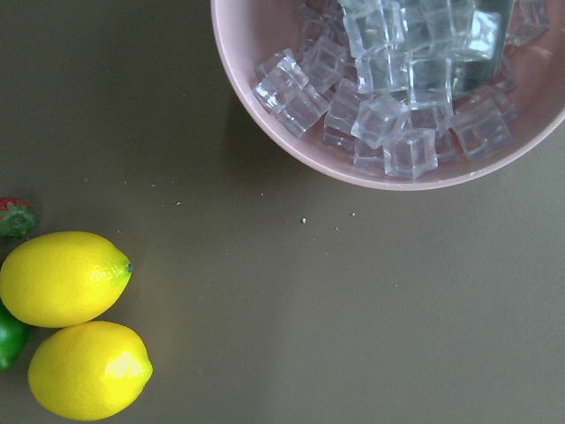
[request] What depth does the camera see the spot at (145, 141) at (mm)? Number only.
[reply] 321
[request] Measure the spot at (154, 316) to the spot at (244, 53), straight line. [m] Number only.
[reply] 0.21
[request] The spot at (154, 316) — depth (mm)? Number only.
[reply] 327
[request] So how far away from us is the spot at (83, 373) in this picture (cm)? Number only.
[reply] 27
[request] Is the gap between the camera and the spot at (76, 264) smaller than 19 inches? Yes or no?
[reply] Yes
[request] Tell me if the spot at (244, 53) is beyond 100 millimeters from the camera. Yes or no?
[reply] Yes
